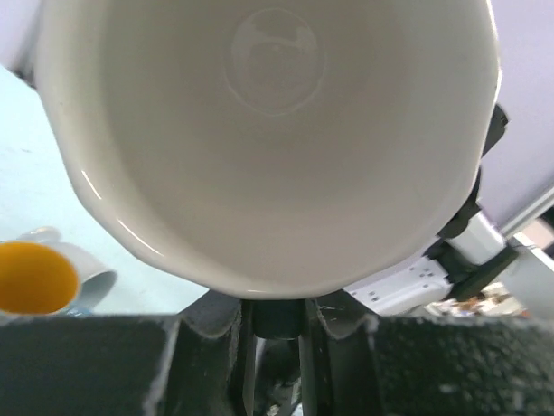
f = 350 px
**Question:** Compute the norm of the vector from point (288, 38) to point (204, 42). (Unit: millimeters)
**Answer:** 26 millimeters

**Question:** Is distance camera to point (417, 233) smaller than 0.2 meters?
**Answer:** yes

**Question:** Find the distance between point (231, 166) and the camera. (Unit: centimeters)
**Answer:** 10.1 centimeters

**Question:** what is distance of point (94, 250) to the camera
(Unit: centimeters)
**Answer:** 53.0 centimeters

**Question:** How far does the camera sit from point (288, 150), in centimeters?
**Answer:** 11.0 centimeters

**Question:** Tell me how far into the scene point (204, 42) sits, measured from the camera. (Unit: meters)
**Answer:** 0.096 meters

